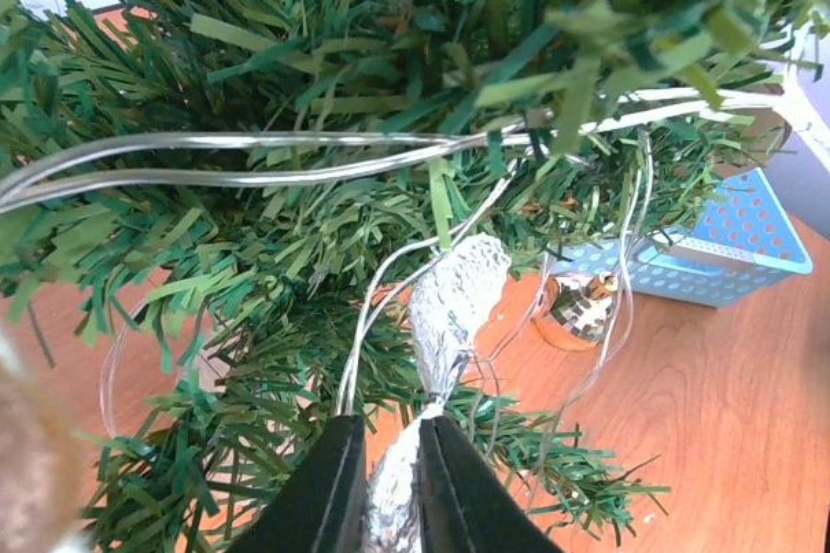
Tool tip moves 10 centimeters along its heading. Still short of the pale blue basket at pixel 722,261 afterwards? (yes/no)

yes

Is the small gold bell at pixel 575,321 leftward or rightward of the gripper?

I'm going with right.

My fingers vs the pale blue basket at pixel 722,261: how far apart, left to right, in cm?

Looks like 24.8 centimeters to the right.

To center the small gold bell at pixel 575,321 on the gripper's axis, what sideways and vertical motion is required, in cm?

It's 8.2 centimeters to the right and 5.6 centimeters down in the gripper's frame.

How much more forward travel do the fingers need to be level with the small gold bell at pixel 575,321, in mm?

I'd say 135 millimeters.

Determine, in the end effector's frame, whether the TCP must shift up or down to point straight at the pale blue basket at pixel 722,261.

It's down in the gripper's frame.

